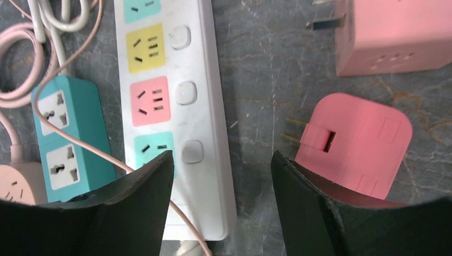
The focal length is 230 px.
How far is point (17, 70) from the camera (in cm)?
26.7
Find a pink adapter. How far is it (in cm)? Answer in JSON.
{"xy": [355, 140], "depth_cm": 14.3}
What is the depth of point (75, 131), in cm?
19.6
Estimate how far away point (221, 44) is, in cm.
19.1
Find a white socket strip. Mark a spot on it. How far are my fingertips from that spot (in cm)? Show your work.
Where the fingertips would meet: at (222, 154), depth: about 15.0 cm
White socket strip: at (203, 197), depth: about 15.6 cm
Ahead = object depth - fingertip depth = 15.6 - 15.0 = 0.6 cm
Right of the fingertips: about -1.3 cm
Down from the fingertips: about 3.0 cm
Distance = sqrt(ahead^2 + right^2 + down^2) = sqrt(0.6^2 + (-1.3)^2 + 3.0^2) = 3.3 cm
